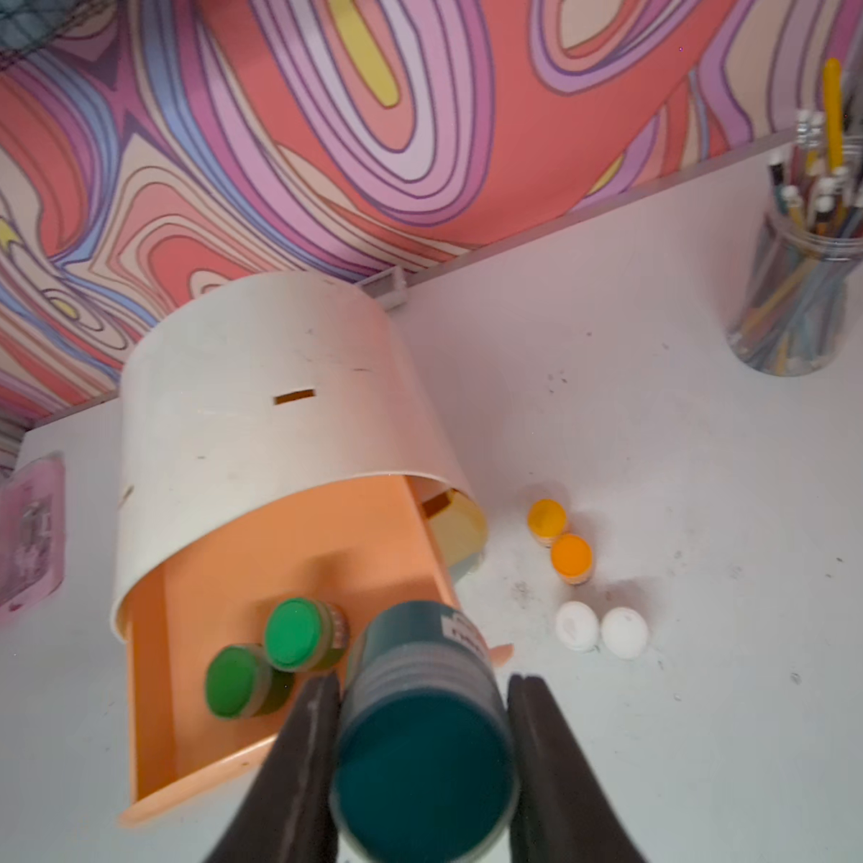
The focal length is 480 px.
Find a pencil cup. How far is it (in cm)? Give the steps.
Position in the image: (818, 277)
Edges: (750, 275), (862, 310)
Size in the image = √((862 - 750)² + (310 - 275)²) = 117 px
Physical size ≈ 8.3 cm
Distance from the camera = focal length × physical size / size in the image = 480 × 8.3 / 117 = 34.1 cm
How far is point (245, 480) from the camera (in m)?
0.249
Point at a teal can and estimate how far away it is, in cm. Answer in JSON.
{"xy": [425, 780], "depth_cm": 7.0}
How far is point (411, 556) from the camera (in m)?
0.283
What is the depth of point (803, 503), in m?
0.376
